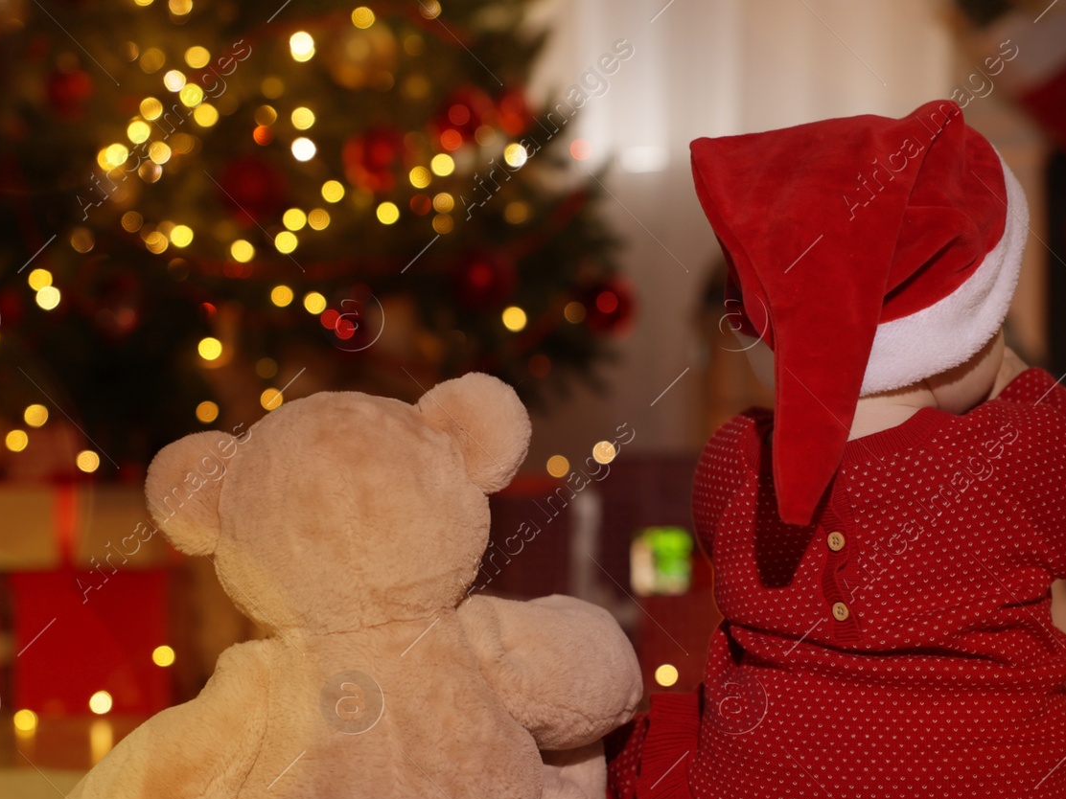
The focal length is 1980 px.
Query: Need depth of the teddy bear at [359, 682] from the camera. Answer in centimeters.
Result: About 109.0 cm.
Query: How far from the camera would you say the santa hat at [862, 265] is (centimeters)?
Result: Close to 109.1 cm.
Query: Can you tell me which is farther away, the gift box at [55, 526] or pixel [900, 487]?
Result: I'd go with the gift box at [55, 526].
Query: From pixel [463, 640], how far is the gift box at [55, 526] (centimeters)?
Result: About 90.5 cm apart.
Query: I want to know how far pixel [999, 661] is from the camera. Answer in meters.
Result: 1.126 m from the camera.
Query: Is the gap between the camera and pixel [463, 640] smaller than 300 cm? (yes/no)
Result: Yes
